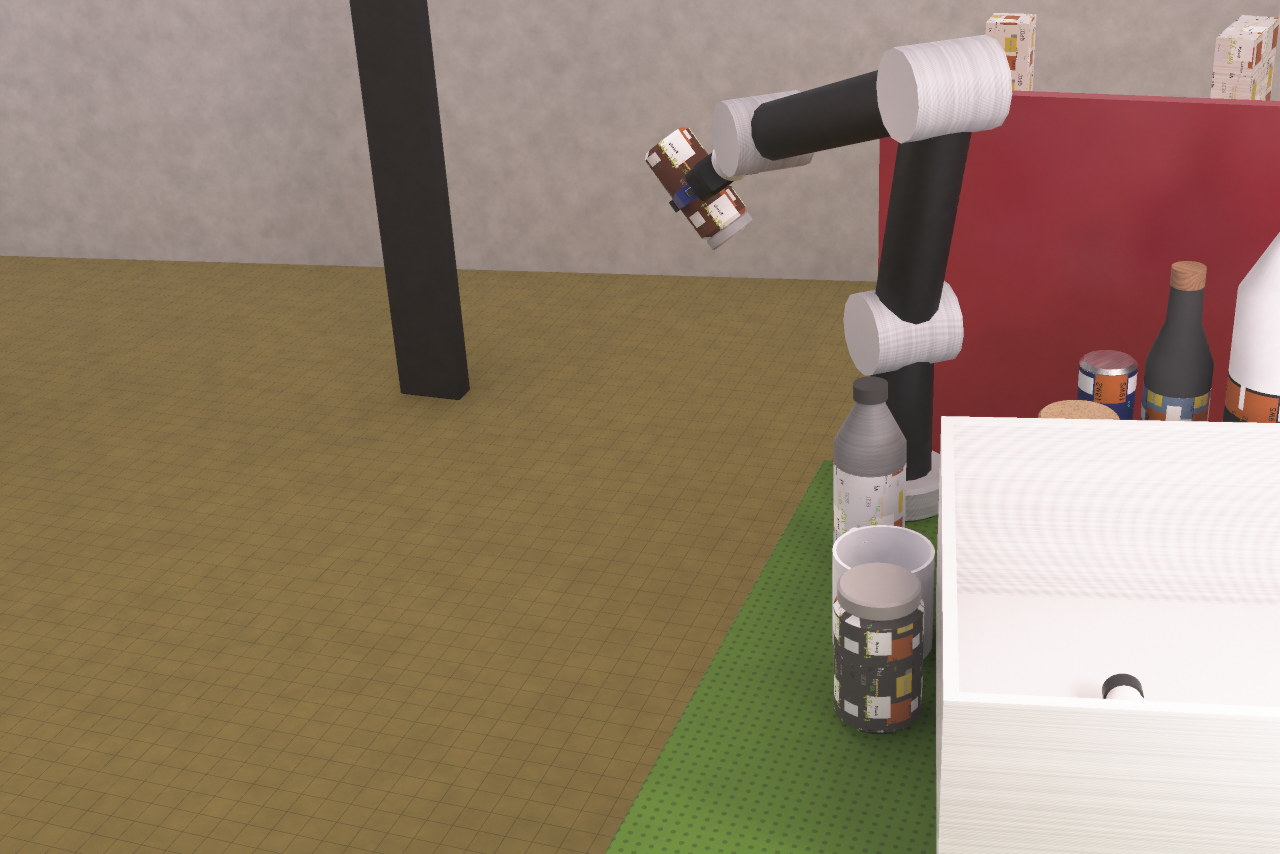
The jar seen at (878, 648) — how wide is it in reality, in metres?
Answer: 0.07
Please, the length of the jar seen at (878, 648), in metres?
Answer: 0.13
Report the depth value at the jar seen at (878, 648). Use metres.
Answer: 1.23
